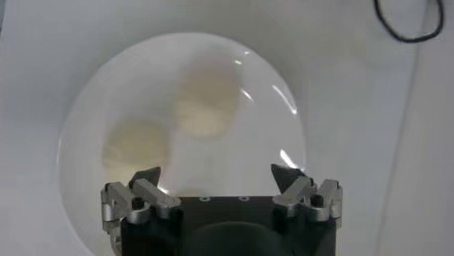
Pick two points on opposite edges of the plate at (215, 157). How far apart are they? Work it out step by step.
Actual size ≈ 30.2 cm
Edge pixels: (58, 174), (287, 88)
Size in pixels = √((287 − 58)² + (174 − 88)²) = 245 px
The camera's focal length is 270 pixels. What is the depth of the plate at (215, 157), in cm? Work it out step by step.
Depth = focal length × actual size ÷ size in pixels = 270 × 30.2 ÷ 245 = 33.3 cm
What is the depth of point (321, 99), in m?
0.41
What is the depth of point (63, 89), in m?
0.31
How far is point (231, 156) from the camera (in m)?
0.37
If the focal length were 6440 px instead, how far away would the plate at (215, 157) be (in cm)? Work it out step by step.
Depth = focal length × actual size ÷ size in pixels = 6440 × 30.2 ÷ 245 = 793.8 cm
